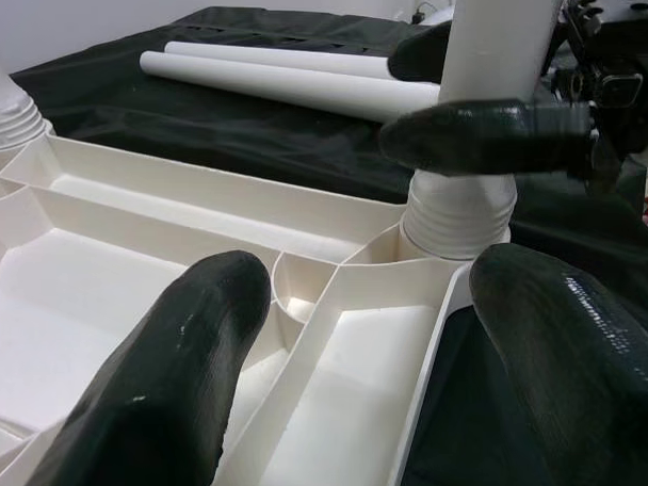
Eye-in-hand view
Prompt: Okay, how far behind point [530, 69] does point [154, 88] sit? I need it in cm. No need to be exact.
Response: Around 27cm deeper.

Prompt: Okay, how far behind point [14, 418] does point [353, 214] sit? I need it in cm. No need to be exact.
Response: Around 6cm deeper.

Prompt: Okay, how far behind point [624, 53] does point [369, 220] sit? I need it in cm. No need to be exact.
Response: Around 10cm deeper.

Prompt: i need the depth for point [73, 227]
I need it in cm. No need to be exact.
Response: 27cm from the camera.

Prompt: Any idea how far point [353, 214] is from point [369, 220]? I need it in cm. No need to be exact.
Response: Close to 1cm.

